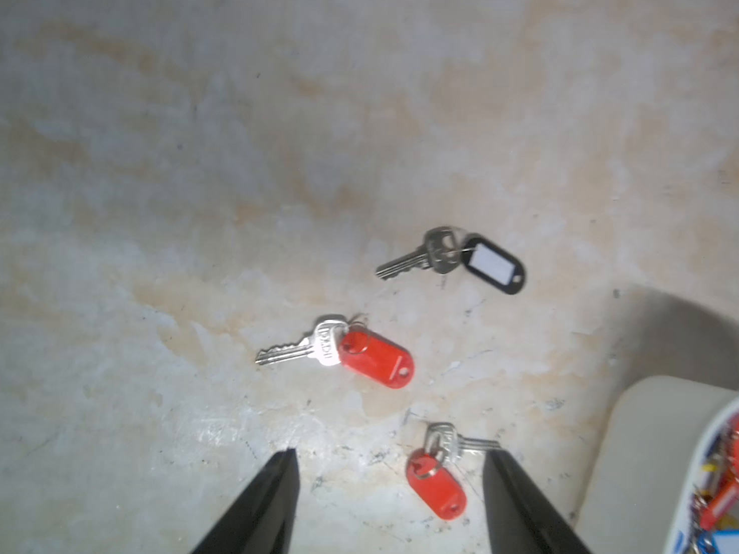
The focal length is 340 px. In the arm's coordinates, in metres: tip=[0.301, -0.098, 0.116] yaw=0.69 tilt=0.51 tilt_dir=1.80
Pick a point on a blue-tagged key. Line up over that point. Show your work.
Blue-tagged key: at (728, 547)
Where the gripper would land: (360, 366)
Gap right in the image: about 0.276 m
Gap up in the image: about -0.143 m
Image right, in the arm's axes = (cos(yaw), sin(yaw)) = (cos(0.69), sin(0.69)) = (0.771, 0.637)
Image up, in the arm's axes = (-sin(yaw), cos(yaw)) = (-0.637, 0.771)
Move = gap right * image right + gap up * image up = 0.276 * (0.771, 0.637) + (-0.143) * (-0.637, 0.771) = (0.304, 0.066) m
New position = tip + move = (0.301, -0.098) + (0.304, 0.066) = (0.605, -0.032) m
Distance to move = sqrt(0.304^2 + 0.066^2) = 0.311 m
Lined up to begin with (within 0.02 m)? 0.311 >= 0.02, so no
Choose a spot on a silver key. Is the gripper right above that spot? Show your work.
Silver key: at (320, 345)
Where the gripper would land: (360, 366)
Gap right in the image: about -0.022 m
Gap up in the image: about 0.011 m
Image right, in the arm's axes = (cos(yaw), sin(yaw)) = (cos(0.69), sin(0.69)) = (0.771, 0.637)
Image up, in the arm's axes = (-sin(yaw), cos(yaw)) = (-0.637, 0.771)
Move = gap right * image right + gap up * image up = -0.022 * (0.771, 0.637) + 0.011 * (-0.637, 0.771) = (-0.024, -0.006) m
New position = tip + move = (0.301, -0.098) + (-0.024, -0.006) = (0.277, -0.104) m
Distance to move = sqrt((-0.024)^2 + (-0.006)^2) = 0.025 m
Lined up (within 0.02 m)? 0.025 >= 0.02, so no
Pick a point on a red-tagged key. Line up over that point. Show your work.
Red-tagged key: at (430, 479)
Where the gripper would land: (360, 366)
Gap right in the image: about 0.043 m
Gap up in the image: about -0.068 m
Image right, in the arm's axes = (cos(yaw), sin(yaw)) = (cos(0.69), sin(0.69)) = (0.771, 0.637)
Image up, in the arm's axes = (-sin(yaw), cos(yaw)) = (-0.637, 0.771)
Move = gap right * image right + gap up * image up = 0.043 * (0.771, 0.637) + (-0.068) * (-0.637, 0.771) = (0.076, -0.025) m
New position = tip + move = (0.301, -0.098) + (0.076, -0.025) = (0.377, -0.123) m
Distance to move = sqrt(0.076^2 + (-0.025)^2) = 0.080 m
Lined up to begin with (within 0.02 m)? 0.080 >= 0.02, so no
